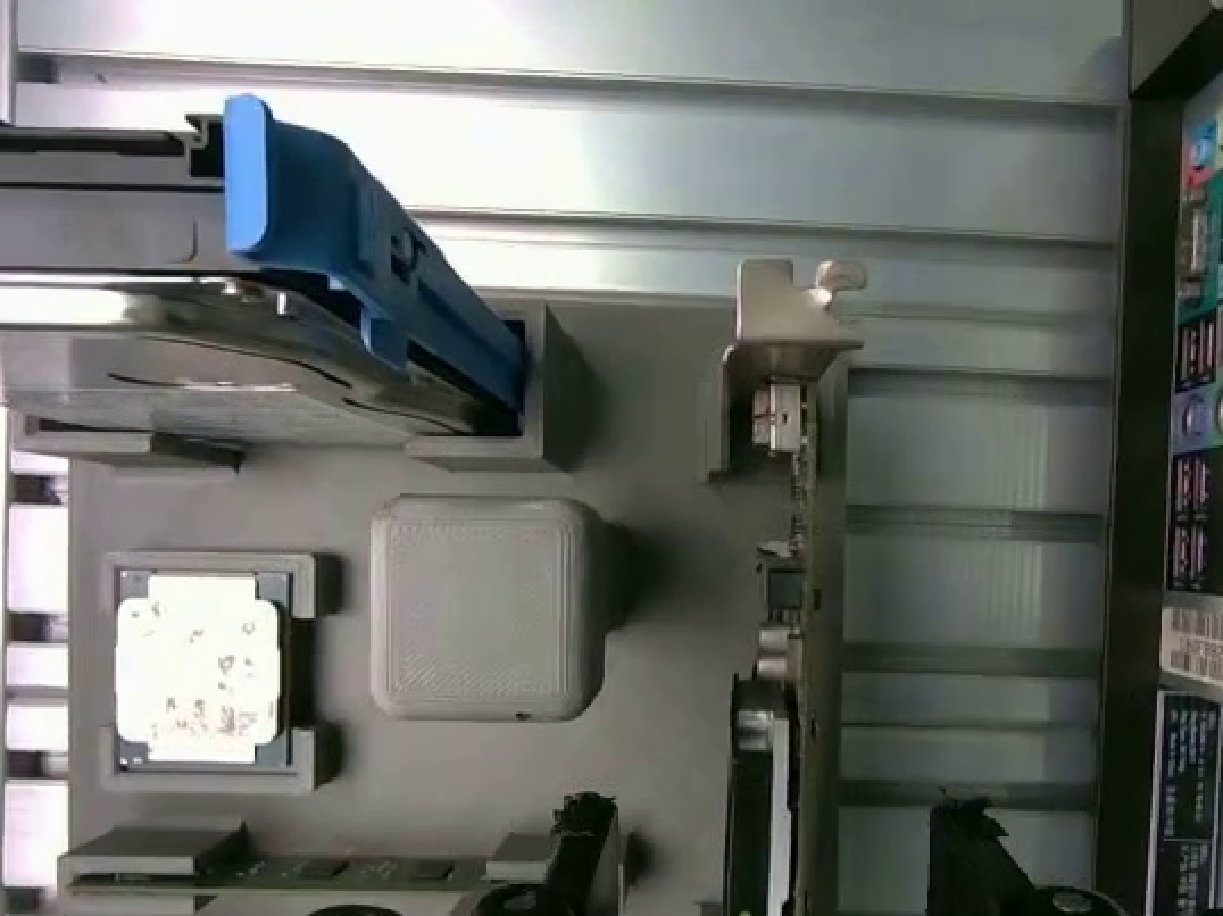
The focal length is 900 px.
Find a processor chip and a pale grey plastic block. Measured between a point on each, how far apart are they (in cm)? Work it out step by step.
Processor chip: pixel (198, 653), depth ~ 23.5 cm
Pale grey plastic block: pixel (487, 589), depth ~ 11.2 cm
Gap across the image ~ 11.2 cm
Depth gap = 23.5 - 11.2 = 12.3 cm
Straight-line distance = sqrt(gap across the image**2 + depth gap**2) = sqrt(11.2**2 + 12.3**2) = 16.6 cm
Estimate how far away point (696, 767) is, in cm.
25.5
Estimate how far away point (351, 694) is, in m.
0.251
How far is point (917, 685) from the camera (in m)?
0.259
